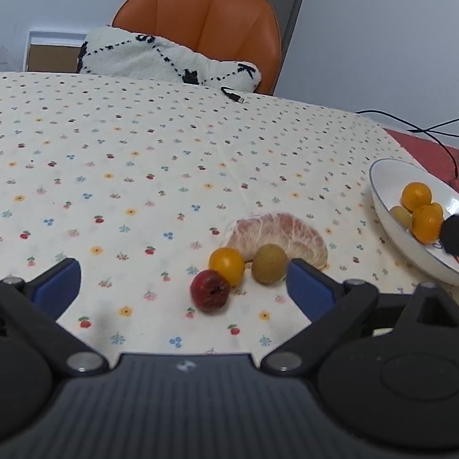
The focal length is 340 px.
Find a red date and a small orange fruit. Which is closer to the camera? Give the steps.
Red date: at (209, 291), depth ~ 19.6 cm
Small orange fruit: at (227, 264), depth ~ 21.8 cm
Comparison: 19.6 < 21.8
Answer: red date
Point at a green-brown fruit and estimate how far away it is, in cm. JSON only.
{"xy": [270, 264], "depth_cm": 22.4}
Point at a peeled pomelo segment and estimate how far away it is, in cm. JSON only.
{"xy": [280, 237], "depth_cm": 25.5}
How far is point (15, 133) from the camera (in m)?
0.321
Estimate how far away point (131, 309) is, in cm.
19.5
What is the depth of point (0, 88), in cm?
40.1
